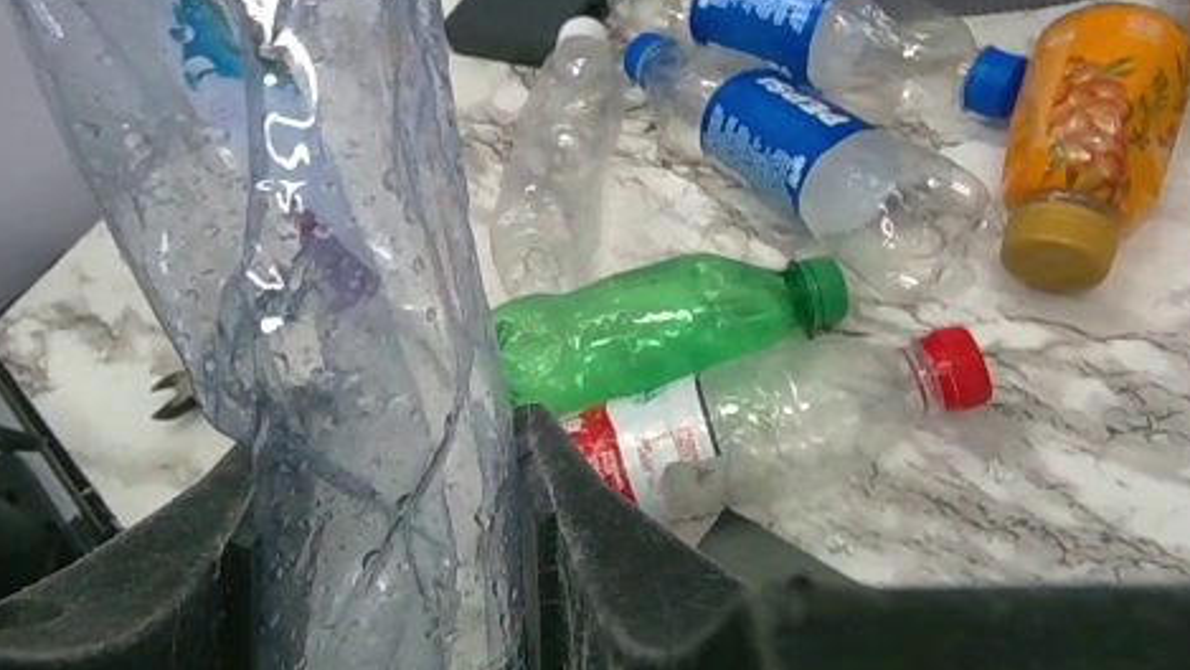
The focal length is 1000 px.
(1) Pick the item nearer the photo's right edge: the green plastic bottle located at 617,338 or the orange bottle located at 1097,123?
Solution: The orange bottle.
(2) Were the photo printed and hung upside down on a wall, which of the orange bottle located at 1097,123 or the green plastic bottle located at 617,338 would be seen nearer the floor?
Solution: The orange bottle.
(3) If the orange bottle located at 1097,123 had been mistakenly moved to exactly where the green plastic bottle located at 617,338 is, which way would it need to go back in the image, left or right?
Solution: Right.
